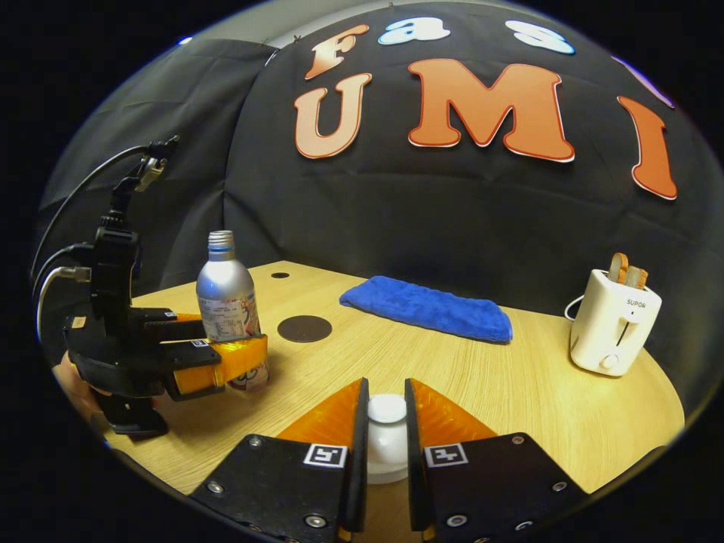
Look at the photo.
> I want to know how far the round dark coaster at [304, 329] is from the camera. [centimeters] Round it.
41 cm
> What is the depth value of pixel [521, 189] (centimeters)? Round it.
39 cm
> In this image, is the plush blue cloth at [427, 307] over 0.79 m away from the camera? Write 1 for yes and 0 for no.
0
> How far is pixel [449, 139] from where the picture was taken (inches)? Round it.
17 in
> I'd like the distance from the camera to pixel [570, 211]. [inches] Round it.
13 in
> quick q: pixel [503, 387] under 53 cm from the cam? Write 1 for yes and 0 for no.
1
